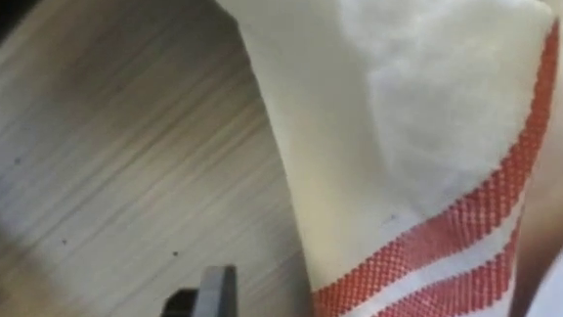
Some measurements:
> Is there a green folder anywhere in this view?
No, there is no green folder in view.
> How much distance lies between the towel at 451,134 and the spot at pixel 365,248, point to point? Use centimeters.
3.5
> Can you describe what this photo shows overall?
A white cloth with red woven stripes hangs or lies across the right side of the view. Beside it is a greyish, streaky surface with a few small dark specks. Part of a blurry dark and grey object pokes in at the bottom edge.
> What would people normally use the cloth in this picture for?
A cloth like this is normally used for drying dishes or wiping things.
> Give the depth of the spot at pixel 451,92 relative to the camera. Use centimeters.
13.0
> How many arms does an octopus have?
An octopus has eight arms.
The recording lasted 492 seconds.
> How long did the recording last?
The recording lasted 492 seconds.
